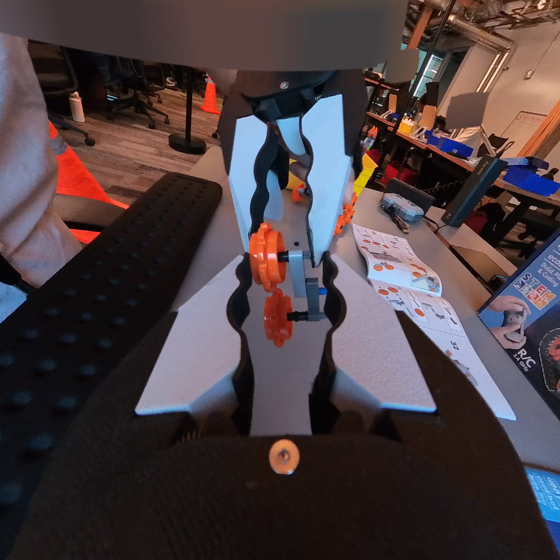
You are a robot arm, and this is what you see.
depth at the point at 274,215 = 207 millimetres.
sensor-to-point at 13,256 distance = 243 millimetres.
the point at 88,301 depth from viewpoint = 218 millimetres.
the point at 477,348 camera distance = 325 millimetres.
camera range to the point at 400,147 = 3653 millimetres.
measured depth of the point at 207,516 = 44 millimetres.
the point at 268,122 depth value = 173 millimetres.
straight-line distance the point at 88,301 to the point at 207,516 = 227 millimetres.
